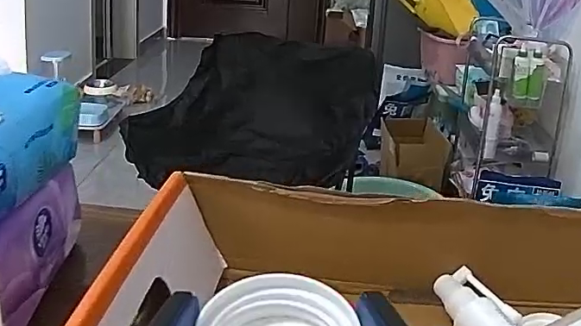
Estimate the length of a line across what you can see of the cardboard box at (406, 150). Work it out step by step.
True size ~ 22.9 cm
Endpoints: (382, 145), (448, 159)
Size in the image = sqrt((448 - 382)**2 + (159 - 145)**2) = 67 px
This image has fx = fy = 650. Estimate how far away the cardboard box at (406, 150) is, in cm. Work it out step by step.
Depth = focal length * true size / size in the image = 650 * 22.9 / 67 = 222.2 cm
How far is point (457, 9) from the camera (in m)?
2.389
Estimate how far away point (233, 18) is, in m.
4.620
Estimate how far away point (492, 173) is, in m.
1.897
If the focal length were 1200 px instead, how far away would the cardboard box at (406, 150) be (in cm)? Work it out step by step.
Depth = focal length * true size / size in the image = 1200 * 22.9 / 67 = 410.1 cm
